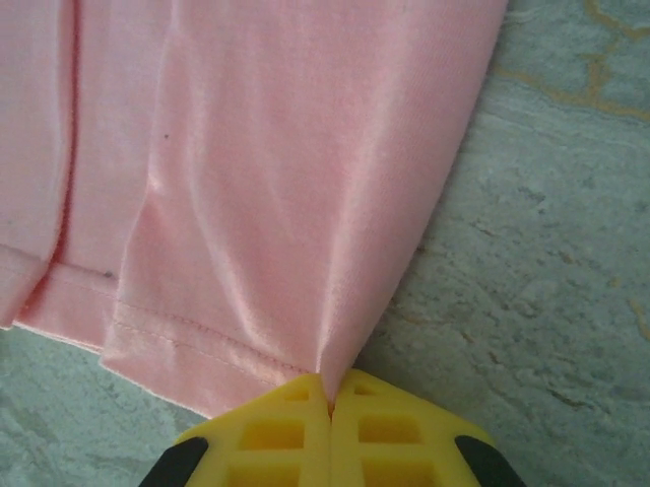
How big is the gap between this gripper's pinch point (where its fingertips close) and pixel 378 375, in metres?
0.012

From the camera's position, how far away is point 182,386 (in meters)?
0.114

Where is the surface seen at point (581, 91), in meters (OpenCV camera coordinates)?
(0.051, -0.030, 0.078)

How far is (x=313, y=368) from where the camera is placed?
3.93 inches

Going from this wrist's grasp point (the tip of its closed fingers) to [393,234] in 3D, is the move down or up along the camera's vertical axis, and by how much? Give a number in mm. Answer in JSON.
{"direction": "up", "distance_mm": 37}

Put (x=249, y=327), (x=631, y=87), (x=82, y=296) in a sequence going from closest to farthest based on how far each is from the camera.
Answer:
1. (x=631, y=87)
2. (x=249, y=327)
3. (x=82, y=296)

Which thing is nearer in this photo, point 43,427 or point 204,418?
point 204,418

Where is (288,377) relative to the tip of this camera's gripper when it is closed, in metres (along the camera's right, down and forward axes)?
(-0.011, -0.001, 0.009)

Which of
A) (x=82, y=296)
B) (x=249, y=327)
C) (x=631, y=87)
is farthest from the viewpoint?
(x=82, y=296)

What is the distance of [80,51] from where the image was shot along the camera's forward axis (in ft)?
0.431

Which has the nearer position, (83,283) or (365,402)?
(365,402)

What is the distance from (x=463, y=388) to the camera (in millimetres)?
89

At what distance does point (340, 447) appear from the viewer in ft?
0.201

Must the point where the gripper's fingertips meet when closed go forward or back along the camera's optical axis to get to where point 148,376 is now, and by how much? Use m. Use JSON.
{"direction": "forward", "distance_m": 0.024}

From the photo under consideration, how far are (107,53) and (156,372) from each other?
10.2cm

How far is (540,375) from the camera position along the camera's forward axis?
0.082 m

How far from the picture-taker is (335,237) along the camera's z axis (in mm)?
98

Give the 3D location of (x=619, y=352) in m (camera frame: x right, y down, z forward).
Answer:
(0.057, 0.021, 0.077)

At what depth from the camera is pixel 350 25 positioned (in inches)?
3.76

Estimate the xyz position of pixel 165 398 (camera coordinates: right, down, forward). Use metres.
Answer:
(-0.048, 0.046, 0.117)

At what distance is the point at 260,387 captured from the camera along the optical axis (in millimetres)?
105

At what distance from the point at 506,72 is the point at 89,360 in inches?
5.95

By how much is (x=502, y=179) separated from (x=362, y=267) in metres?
0.036

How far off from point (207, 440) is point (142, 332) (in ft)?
0.214

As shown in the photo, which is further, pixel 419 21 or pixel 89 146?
pixel 89 146

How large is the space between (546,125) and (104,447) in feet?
0.531

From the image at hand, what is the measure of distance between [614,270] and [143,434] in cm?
13.7
